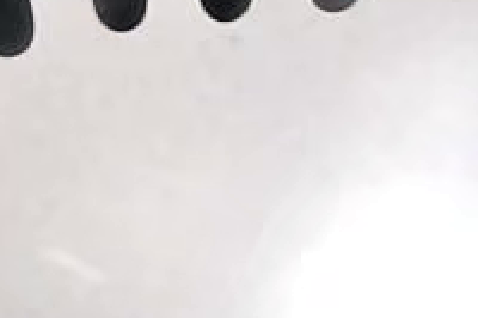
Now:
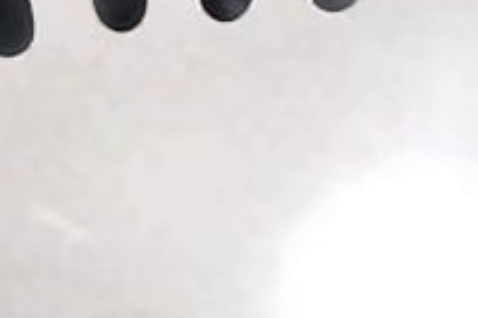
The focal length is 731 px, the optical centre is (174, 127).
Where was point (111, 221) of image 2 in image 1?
[121, 256]
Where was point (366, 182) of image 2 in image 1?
[374, 209]
